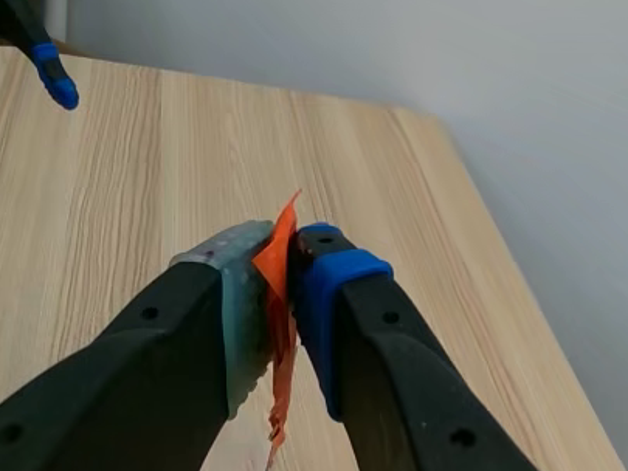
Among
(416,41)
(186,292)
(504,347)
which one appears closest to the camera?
(186,292)

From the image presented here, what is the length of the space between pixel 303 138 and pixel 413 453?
70.3 centimetres

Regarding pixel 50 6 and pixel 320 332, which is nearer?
pixel 320 332

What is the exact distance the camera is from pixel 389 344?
80 mm

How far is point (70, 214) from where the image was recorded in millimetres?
565

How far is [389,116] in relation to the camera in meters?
0.844

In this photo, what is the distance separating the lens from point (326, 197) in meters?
0.682

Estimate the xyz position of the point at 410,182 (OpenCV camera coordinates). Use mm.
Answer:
(119, -66, 748)

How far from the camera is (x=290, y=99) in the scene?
0.806m

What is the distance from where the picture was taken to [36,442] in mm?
63

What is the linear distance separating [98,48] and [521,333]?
86.7 centimetres

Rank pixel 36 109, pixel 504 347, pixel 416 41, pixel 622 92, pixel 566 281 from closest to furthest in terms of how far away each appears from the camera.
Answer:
pixel 504 347, pixel 36 109, pixel 622 92, pixel 416 41, pixel 566 281

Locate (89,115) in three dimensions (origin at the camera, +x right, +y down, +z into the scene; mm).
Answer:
(-244, -131, 671)

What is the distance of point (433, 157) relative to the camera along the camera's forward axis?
801 mm

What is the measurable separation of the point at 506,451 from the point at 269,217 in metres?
0.575

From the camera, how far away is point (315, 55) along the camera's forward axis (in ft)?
2.972

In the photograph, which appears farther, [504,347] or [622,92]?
[622,92]

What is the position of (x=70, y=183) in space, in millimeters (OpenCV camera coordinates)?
(-232, -50, 593)

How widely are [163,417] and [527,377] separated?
0.548m

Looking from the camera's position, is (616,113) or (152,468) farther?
(616,113)

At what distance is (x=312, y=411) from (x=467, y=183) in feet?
1.354

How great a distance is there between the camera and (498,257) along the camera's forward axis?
2.259 ft

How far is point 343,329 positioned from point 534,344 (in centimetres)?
56.2
